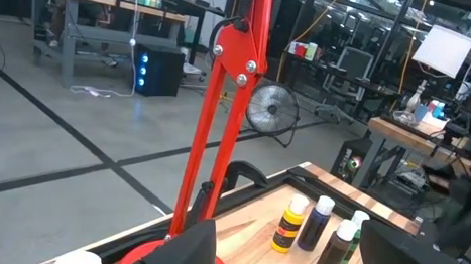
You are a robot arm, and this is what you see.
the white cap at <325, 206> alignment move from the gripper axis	8.8 cm to the right, 17.9 cm down
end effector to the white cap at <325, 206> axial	39.9 cm
